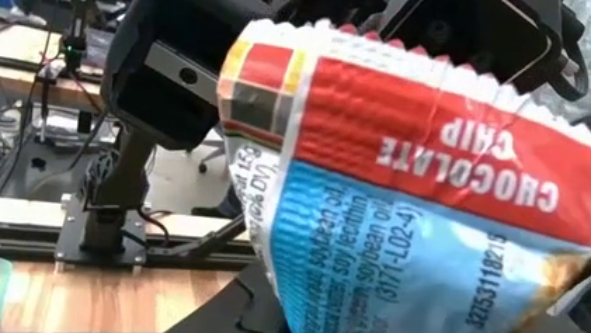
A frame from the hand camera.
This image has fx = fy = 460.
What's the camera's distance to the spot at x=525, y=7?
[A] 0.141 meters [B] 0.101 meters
A
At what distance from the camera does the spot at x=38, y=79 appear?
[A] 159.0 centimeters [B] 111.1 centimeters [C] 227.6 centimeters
A
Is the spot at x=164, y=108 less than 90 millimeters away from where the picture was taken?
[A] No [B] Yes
A
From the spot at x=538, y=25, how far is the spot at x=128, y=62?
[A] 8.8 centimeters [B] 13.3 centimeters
B
